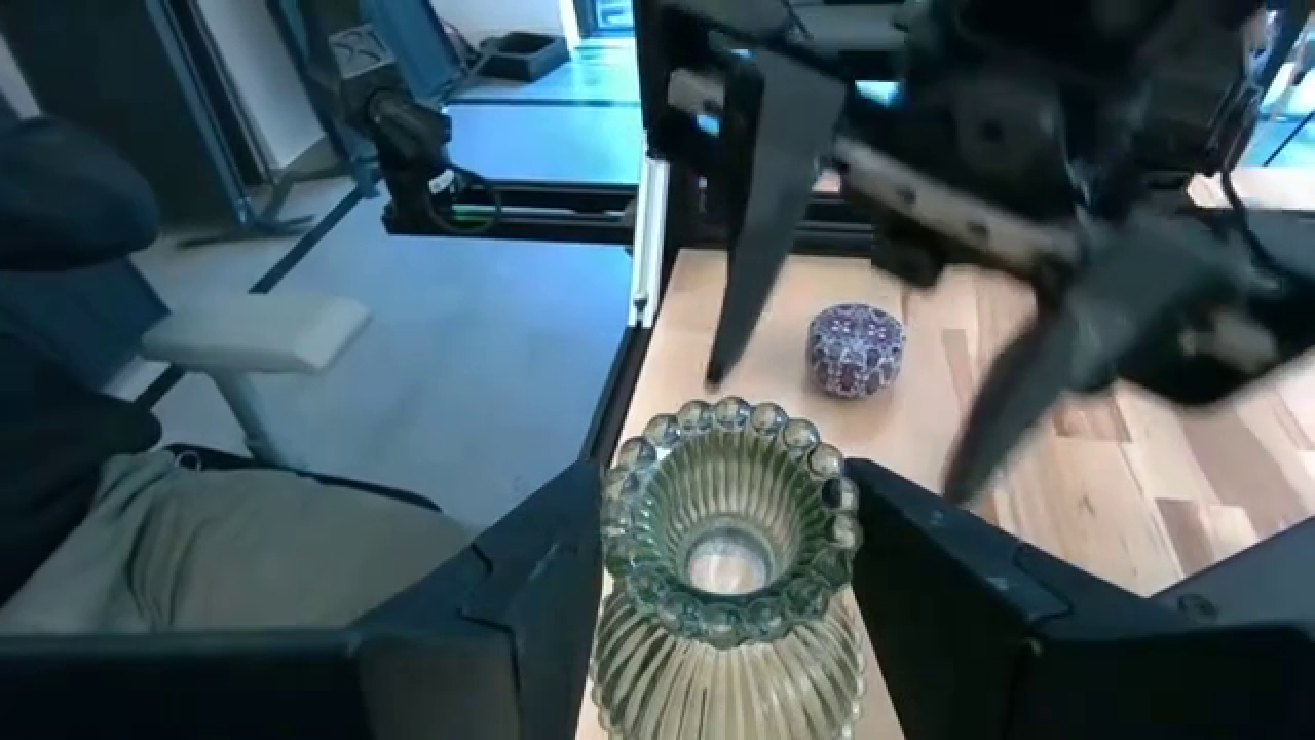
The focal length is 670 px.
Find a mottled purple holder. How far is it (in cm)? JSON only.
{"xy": [855, 331], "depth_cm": 43.2}
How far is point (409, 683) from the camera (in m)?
0.04
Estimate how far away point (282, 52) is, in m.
2.70
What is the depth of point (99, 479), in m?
0.53
